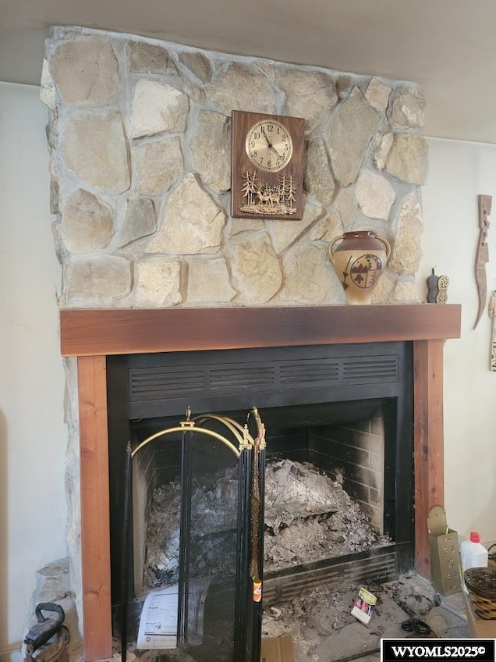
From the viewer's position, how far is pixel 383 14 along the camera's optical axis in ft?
4.76

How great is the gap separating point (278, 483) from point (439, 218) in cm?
156

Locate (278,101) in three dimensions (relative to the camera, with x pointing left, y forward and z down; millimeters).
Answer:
(-105, 1750, -800)

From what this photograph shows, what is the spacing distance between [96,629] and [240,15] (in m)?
1.88

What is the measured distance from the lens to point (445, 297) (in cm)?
236

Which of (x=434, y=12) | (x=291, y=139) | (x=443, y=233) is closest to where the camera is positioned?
(x=434, y=12)

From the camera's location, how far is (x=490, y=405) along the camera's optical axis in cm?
274

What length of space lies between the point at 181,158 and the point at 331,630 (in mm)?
1691

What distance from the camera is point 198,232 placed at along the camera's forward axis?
5.45ft

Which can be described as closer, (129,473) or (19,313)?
(129,473)

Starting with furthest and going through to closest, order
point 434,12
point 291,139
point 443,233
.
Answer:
point 443,233
point 291,139
point 434,12

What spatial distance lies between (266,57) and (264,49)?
0.06 m

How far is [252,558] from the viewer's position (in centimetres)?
143

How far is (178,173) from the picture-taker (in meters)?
1.64

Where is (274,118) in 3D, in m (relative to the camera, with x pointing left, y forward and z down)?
(-0.09, 1.70, -0.72)

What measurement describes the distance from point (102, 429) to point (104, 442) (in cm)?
4

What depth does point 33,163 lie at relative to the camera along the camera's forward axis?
192 cm

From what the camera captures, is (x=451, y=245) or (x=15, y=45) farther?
(x=451, y=245)

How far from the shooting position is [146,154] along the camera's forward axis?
1598mm

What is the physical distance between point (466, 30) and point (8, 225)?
1.70 metres

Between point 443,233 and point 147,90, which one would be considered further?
point 443,233

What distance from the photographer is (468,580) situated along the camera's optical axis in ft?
5.73

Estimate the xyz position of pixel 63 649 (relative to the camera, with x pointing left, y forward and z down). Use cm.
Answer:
(55, 151, 96)
